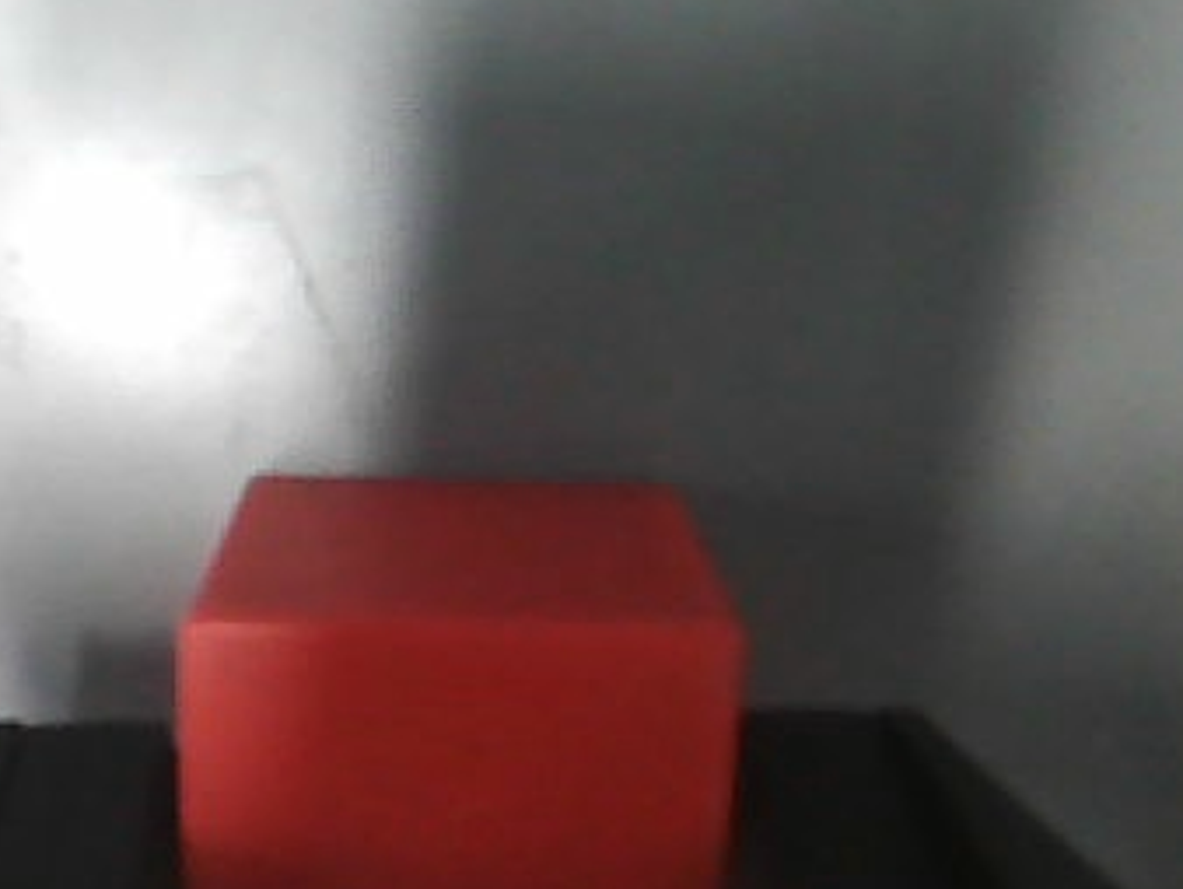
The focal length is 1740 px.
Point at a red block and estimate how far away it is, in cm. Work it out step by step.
Pixel: (460, 698)
Opposite edges: (183, 797), (729, 809)
Size in pixels = √((729 - 183)² + (809 - 797)²) = 546 px
Actual size ≈ 3.3 cm
Depth = focal length · actual size / size in pixels = 1740 · 3.3 / 546 = 10.5 cm
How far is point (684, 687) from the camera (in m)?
0.103
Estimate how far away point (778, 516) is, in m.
0.140
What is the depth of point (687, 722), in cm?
10.4
